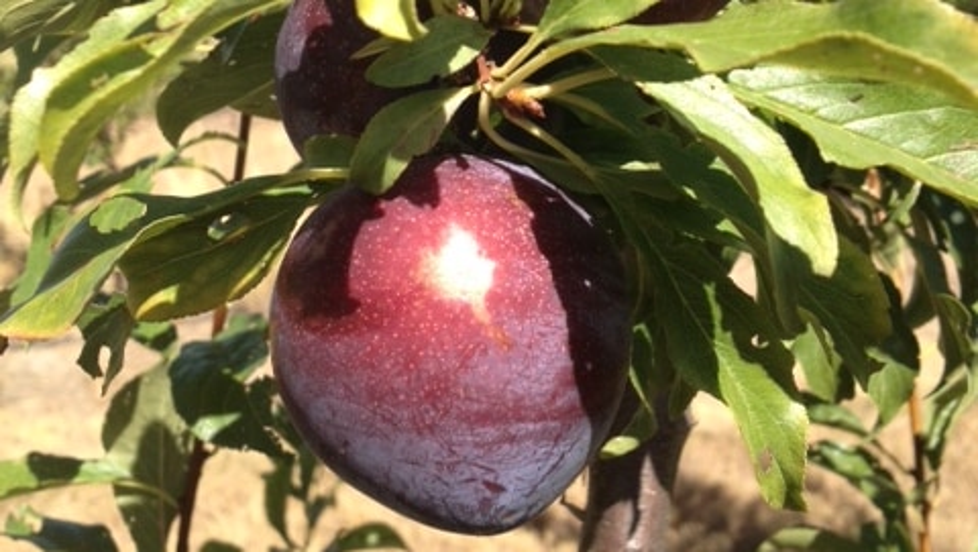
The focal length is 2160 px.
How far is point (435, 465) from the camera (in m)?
0.360
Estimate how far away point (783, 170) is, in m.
0.321
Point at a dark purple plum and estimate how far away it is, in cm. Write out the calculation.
Position in the image: (451, 339)
Edges: (402, 176), (512, 526)
Apparent size = √((512 - 402)² + (526 - 176)²) = 367 px
Real size ≈ 6.1 cm
Distance from the camera = focal length · real size / apparent size = 2160 · 6.1 / 367 = 35.9 cm
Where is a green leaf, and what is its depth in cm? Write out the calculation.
Position in the image: (734, 363)
Edges: (653, 231), (803, 506)
Apparent size = √((803 - 653)² + (506 - 231)²) = 313 px
Real size ≈ 5.5 cm
Distance from the camera = focal length · real size / apparent size = 2160 · 5.5 / 313 = 38.0 cm
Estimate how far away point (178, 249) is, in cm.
37.4
